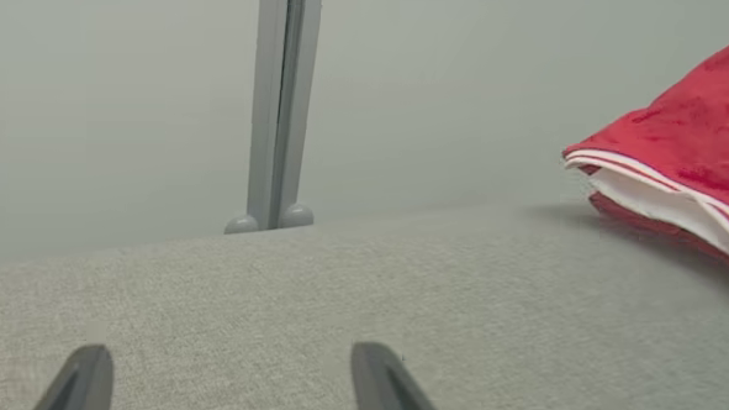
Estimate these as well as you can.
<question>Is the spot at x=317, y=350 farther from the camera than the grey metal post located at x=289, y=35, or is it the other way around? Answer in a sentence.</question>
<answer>Seen from the camera, of the spot at x=317, y=350 and the grey metal post located at x=289, y=35 the further one is the grey metal post located at x=289, y=35.</answer>
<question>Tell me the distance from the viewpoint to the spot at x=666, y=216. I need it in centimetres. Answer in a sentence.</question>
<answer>The spot at x=666, y=216 appears at a camera distance of 36.3 centimetres.</answer>
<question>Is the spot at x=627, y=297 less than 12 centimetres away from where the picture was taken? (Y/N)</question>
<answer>N</answer>
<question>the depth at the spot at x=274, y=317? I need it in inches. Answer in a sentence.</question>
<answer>The spot at x=274, y=317 lies at roughly 9.8 inches from the camera.</answer>
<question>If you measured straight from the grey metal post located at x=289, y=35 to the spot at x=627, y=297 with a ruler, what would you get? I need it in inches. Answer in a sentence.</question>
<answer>The direct distance between the grey metal post located at x=289, y=35 and the spot at x=627, y=297 works out to 16.7 inches.</answer>
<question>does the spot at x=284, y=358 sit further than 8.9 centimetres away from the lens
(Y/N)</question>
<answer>Y</answer>
